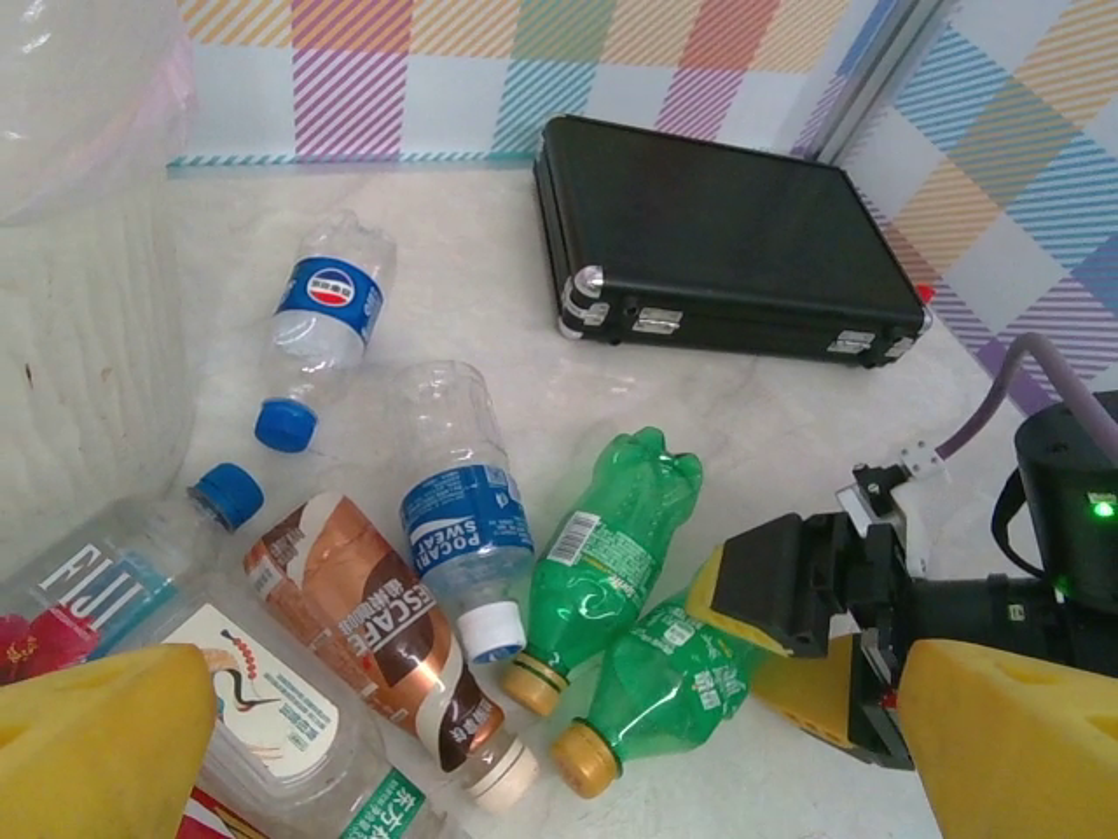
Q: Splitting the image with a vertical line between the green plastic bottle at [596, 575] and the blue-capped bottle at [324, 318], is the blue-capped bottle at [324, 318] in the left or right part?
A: left
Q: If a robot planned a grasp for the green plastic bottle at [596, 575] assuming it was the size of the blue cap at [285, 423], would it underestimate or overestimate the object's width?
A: underestimate
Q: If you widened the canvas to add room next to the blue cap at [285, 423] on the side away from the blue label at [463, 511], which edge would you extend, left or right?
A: left
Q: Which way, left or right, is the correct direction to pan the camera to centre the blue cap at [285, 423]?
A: left
